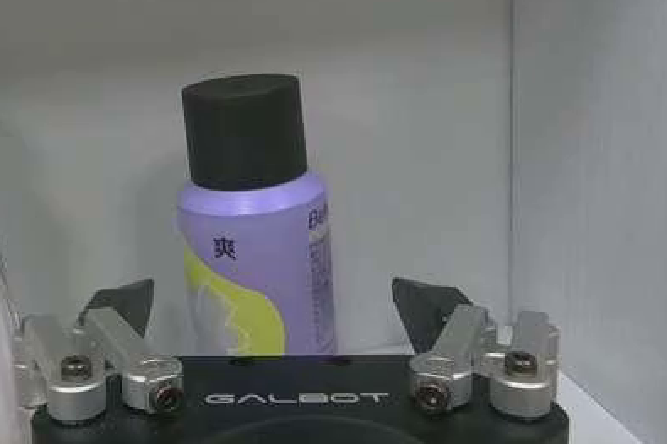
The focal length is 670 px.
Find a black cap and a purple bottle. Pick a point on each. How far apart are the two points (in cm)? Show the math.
Black cap: at (244, 119), depth ≈ 17.9 cm
Purple bottle: at (255, 203), depth ≈ 17.8 cm
Gap in the image plane ≈ 2.3 cm
Depth gap = 17.9 − 17.8 = 0.1 cm
Total distance = √(gap in the image plane² + depth gap²) = √(2.3² + 0.1²) = 2.3 cm
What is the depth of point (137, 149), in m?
0.224
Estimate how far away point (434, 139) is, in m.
0.244
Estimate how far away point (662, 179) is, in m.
0.174
